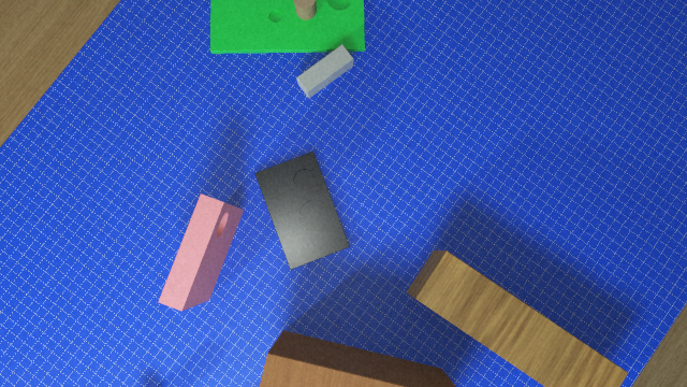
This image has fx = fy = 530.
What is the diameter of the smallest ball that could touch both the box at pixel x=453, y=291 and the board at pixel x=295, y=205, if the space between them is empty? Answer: roughly 9 cm
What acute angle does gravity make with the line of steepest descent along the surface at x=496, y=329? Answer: roughly 90 degrees
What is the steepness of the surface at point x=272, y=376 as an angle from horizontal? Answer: roughly 0 degrees
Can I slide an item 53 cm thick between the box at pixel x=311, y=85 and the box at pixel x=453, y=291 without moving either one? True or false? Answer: false
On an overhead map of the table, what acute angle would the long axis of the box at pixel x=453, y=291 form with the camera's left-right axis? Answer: roughly 34 degrees
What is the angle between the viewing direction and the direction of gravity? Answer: roughly 6 degrees
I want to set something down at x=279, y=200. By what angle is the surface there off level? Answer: roughly 0 degrees
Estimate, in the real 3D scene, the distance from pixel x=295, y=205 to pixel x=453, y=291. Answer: roughly 21 cm
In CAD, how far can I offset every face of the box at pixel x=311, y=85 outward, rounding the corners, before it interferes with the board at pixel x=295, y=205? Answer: roughly 7 cm
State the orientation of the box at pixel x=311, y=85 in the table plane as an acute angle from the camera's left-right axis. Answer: roughly 37 degrees
